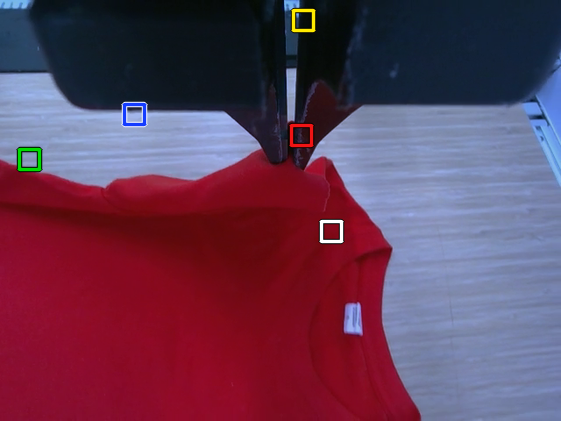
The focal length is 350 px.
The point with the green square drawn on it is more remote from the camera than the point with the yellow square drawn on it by 12.0 inches.
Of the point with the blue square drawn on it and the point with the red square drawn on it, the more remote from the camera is the point with the blue square drawn on it.
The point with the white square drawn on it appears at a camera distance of 13.9 inches.
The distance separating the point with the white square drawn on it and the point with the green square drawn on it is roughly 13.2 inches.
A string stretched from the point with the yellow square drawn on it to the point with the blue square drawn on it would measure 15.3 inches.
